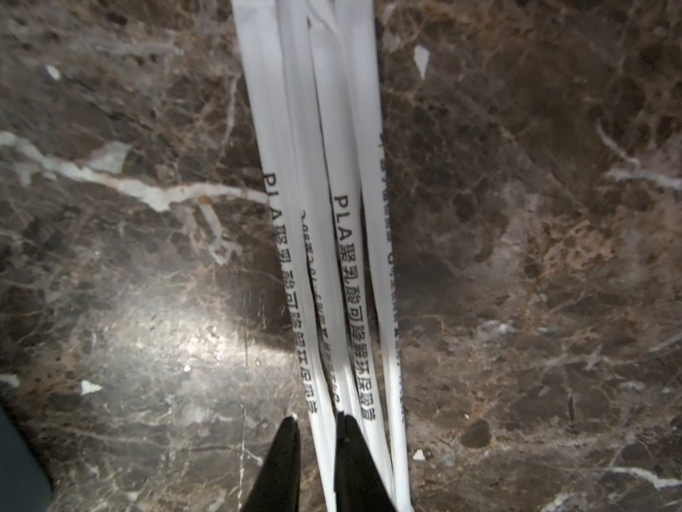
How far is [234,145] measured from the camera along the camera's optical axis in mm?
91

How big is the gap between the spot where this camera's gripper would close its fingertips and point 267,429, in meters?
0.04

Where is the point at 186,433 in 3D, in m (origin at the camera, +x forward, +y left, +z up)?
(0.116, 0.067, -0.071)

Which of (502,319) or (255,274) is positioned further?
(502,319)

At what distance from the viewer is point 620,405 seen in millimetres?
158

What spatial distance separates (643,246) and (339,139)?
13.5 centimetres

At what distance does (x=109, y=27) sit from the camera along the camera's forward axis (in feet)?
0.25

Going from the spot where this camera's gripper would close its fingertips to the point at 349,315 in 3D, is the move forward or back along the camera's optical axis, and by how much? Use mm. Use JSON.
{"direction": "forward", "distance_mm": 21}

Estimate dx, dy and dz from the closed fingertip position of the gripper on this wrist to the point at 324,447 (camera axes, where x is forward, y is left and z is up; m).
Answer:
(0.035, -0.001, -0.029)

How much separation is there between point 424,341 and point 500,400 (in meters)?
0.05

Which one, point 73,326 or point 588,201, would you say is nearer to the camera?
point 73,326

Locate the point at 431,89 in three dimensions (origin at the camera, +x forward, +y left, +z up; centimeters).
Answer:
(9.9, -2.9, 5.1)

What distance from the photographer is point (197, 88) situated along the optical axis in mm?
85

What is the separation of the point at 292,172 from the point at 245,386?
0.271 feet

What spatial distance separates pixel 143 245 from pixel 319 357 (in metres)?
0.08

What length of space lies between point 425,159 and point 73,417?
16.5 centimetres

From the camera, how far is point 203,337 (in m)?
0.11

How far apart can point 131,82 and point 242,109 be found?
0.107 ft

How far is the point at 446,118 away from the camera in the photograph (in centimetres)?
10.2

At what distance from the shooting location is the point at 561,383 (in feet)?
0.48

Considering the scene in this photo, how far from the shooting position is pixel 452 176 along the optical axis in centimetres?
10.8

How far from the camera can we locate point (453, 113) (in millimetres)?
102

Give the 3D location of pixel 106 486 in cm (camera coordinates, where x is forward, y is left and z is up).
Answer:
(11.6, 10.5, -9.6)

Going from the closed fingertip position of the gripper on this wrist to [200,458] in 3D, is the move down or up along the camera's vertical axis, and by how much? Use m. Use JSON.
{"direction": "down", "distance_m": 0.031}

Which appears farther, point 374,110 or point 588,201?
point 588,201
